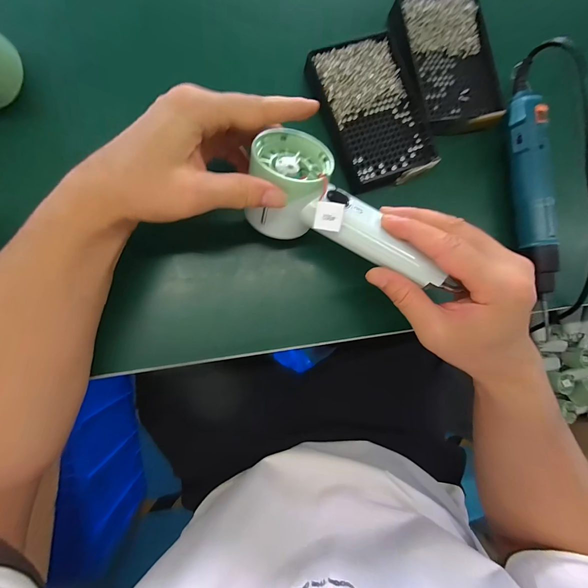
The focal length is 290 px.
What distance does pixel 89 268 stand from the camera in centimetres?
19.6

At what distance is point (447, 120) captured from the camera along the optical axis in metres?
0.287

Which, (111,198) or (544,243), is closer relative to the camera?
(111,198)

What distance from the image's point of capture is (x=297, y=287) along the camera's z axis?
0.276m

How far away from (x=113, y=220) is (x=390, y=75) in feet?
0.942

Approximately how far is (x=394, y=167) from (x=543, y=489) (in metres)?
0.303

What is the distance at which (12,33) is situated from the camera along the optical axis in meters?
0.284

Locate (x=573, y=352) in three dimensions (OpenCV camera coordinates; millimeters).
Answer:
(890, 185, 925)

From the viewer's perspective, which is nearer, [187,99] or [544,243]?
[187,99]

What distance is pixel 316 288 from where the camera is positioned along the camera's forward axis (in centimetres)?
27.8

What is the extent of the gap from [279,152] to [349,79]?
0.392ft

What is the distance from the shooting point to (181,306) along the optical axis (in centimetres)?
26.9

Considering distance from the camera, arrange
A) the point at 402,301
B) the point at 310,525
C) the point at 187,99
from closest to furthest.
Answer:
the point at 187,99 → the point at 402,301 → the point at 310,525

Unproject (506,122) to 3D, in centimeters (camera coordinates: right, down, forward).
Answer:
(21.8, -17.7, 29.9)

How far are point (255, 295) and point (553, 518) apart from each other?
11.91 inches

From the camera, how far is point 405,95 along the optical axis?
0.288 meters

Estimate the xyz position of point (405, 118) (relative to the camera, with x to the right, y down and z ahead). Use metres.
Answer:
(0.111, -0.175, 0.290)

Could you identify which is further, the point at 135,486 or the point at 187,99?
the point at 135,486

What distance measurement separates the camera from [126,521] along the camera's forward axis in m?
0.781

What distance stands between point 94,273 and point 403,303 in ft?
0.726

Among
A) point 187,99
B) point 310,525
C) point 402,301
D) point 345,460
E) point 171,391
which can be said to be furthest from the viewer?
point 171,391

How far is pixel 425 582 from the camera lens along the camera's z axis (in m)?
0.212

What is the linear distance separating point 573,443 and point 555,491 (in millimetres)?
46
